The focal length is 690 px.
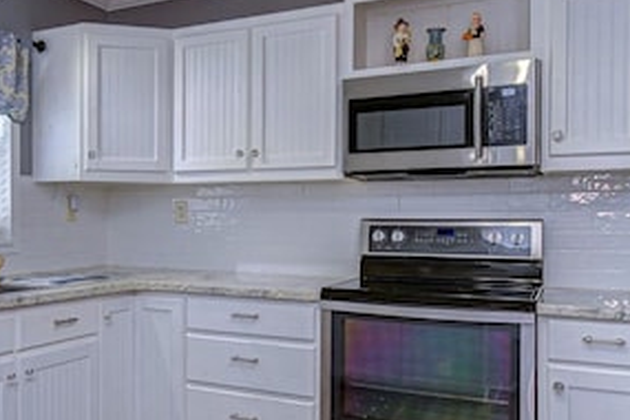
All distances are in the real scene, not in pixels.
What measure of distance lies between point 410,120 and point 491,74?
0.36 metres

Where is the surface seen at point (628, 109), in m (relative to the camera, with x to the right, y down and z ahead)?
(1.13, -0.38, 2.79)

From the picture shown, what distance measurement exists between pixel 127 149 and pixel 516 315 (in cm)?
194

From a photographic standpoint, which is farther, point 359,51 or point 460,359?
point 359,51

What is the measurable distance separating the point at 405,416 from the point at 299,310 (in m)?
0.57

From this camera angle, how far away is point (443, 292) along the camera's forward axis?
272 cm

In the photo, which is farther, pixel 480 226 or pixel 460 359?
pixel 480 226

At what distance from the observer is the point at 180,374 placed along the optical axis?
10.1 feet

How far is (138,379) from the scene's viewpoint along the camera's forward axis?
314 cm

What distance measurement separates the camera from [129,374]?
3120 mm

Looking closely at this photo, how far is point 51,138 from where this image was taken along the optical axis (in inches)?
131

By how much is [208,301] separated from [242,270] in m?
0.64

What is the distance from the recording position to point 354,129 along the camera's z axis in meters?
3.10

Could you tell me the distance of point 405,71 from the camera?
9.83 ft

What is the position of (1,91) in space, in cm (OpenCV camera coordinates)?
(-151, -57, 311)

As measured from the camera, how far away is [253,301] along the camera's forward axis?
2960 millimetres

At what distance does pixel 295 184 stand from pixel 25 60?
4.95ft

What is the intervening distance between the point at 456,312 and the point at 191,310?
3.73 feet

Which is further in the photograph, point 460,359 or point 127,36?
point 127,36

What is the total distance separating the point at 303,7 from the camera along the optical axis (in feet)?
11.7

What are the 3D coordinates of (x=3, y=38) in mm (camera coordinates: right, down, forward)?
(-1506, -833, 3114)
